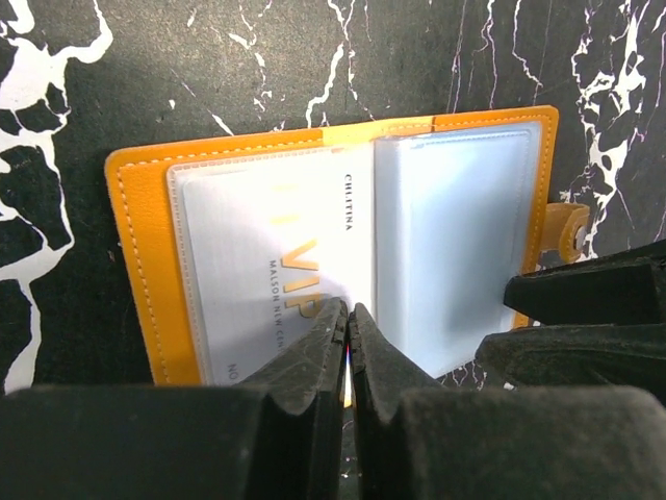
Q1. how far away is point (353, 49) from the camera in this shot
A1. 5.4 in.

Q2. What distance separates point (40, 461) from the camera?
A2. 1.2 in.

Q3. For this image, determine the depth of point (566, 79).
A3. 6.9 in.

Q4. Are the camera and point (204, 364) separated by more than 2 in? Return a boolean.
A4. True

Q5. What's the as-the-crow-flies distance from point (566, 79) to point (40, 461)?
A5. 7.9 in.

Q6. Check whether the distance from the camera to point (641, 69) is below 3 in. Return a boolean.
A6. False

